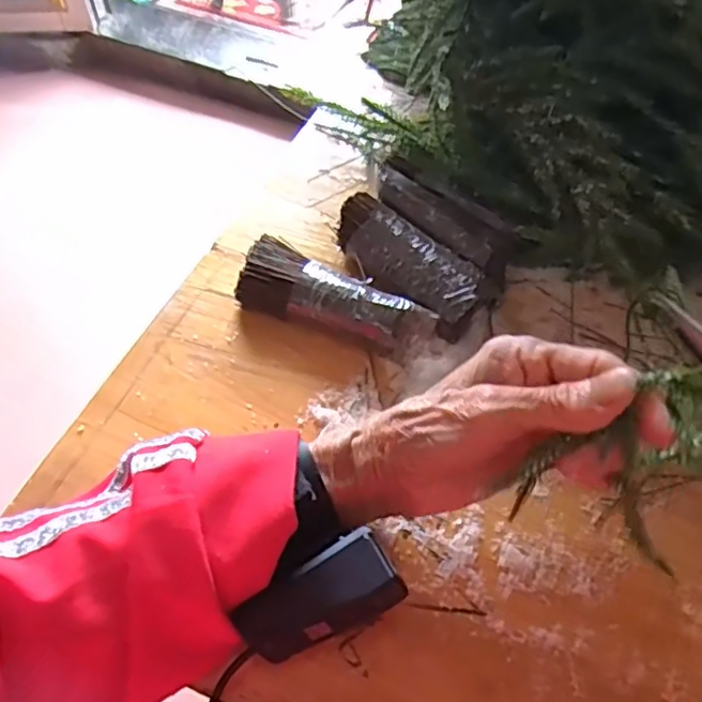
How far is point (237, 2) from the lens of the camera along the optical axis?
2.164 metres

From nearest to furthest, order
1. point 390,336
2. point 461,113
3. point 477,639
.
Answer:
point 477,639 → point 390,336 → point 461,113

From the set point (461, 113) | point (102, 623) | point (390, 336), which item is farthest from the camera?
point (461, 113)

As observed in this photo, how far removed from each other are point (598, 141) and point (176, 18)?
6.391 feet

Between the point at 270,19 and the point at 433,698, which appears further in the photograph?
the point at 270,19

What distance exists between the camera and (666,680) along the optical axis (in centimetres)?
29.7

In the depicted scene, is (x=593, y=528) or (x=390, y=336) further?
(x=390, y=336)

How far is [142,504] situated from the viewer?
276 millimetres

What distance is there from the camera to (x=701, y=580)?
0.324 metres

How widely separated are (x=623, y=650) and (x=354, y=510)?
140mm

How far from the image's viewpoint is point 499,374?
292 millimetres

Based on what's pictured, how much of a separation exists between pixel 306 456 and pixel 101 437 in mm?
133

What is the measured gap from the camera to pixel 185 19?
1.982 metres

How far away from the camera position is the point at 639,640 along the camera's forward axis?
307 mm

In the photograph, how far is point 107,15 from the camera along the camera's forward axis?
1.942 metres

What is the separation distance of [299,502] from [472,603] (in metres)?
0.108

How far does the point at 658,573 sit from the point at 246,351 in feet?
0.823

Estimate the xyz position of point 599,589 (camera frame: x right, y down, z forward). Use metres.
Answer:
(0.121, 0.115, 0.319)

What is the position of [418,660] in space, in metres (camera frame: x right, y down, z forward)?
(0.031, 0.141, 0.300)

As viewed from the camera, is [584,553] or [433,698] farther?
[584,553]

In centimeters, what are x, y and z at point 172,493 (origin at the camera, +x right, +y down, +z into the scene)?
(-7.4, 5.9, 27.4)

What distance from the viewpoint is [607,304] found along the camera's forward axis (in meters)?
0.423

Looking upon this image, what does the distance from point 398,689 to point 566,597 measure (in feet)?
0.300
